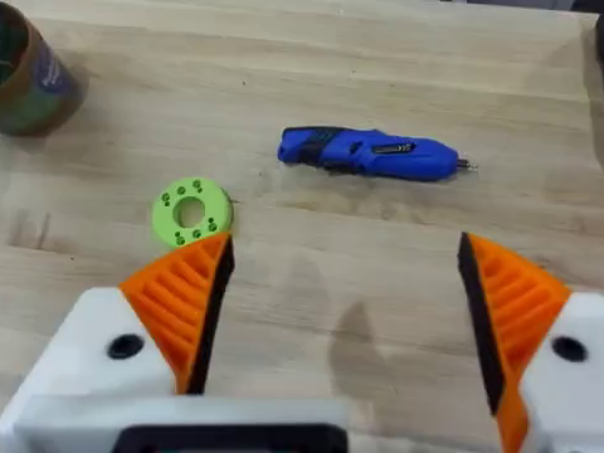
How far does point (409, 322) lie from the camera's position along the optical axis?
0.492 meters

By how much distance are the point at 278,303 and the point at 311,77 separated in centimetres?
28.9

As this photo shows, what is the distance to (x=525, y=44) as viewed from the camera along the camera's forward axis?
561 mm

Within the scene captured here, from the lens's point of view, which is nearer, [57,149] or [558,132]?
[558,132]

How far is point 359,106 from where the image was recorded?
569 millimetres

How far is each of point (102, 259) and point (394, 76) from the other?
0.418 metres

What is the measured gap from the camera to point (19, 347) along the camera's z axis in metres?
0.544

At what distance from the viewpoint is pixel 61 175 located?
1.958 feet

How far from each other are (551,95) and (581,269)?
0.218 metres

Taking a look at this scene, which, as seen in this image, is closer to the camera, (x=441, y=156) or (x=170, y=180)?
(x=441, y=156)

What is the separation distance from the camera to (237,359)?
0.507 m

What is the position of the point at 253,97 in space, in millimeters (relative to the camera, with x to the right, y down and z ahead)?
(-61, -165, 592)

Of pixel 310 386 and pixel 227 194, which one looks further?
pixel 227 194

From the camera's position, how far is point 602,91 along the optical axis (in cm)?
53.1

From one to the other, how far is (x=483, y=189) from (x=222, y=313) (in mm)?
331

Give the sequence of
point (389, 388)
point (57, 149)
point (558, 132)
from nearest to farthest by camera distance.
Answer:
point (389, 388)
point (558, 132)
point (57, 149)

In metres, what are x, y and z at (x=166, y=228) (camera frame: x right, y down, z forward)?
(-0.152, 0.002, 0.537)

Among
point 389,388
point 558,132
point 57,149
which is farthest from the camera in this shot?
point 57,149

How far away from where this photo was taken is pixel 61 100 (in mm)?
599

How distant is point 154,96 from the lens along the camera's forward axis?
0.611m

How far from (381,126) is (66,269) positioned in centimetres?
41.0

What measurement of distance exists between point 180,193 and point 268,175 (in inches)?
4.11

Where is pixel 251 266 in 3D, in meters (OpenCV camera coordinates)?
(-0.057, 0.045, 0.533)
